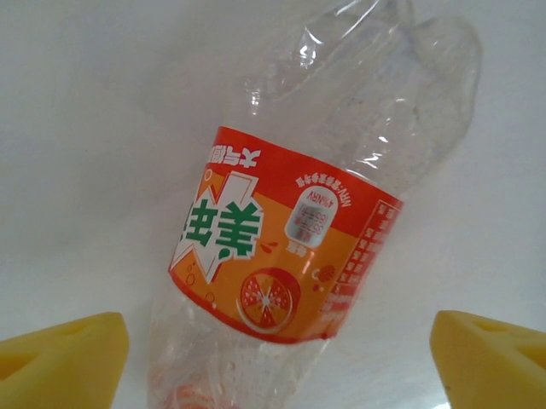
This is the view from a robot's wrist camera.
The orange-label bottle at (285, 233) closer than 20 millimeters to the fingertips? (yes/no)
No
